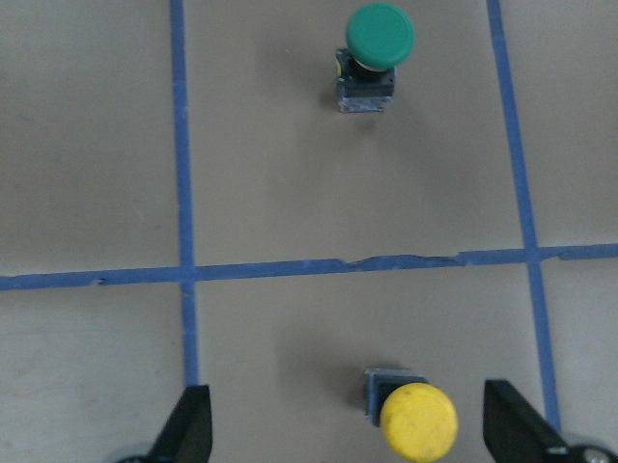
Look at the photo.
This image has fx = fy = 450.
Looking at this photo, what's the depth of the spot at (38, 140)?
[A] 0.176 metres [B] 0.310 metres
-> [B]
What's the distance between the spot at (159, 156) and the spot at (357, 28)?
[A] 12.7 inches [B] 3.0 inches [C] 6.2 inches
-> [C]
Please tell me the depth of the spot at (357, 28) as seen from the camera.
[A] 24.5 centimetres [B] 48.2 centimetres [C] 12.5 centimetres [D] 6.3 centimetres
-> [A]
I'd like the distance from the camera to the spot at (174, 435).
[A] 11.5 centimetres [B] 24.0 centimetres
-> [A]
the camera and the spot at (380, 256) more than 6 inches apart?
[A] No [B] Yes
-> [B]
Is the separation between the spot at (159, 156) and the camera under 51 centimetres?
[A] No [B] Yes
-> [B]
